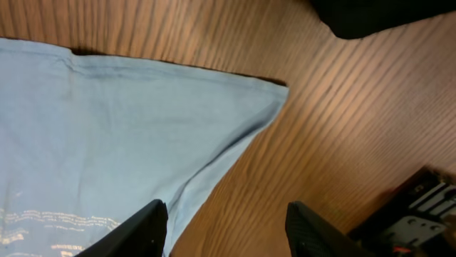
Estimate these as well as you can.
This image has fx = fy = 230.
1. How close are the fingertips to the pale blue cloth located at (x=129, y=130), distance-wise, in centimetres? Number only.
17.5
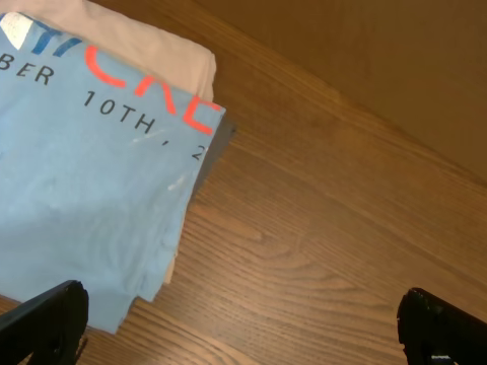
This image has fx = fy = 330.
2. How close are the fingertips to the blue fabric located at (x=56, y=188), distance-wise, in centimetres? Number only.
23.0
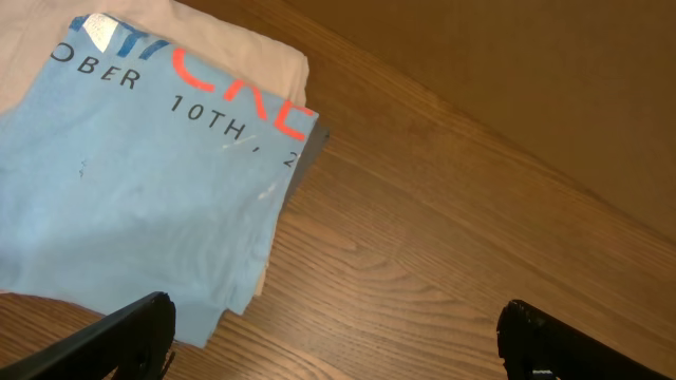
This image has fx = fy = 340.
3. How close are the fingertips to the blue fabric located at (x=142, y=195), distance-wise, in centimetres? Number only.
23.0
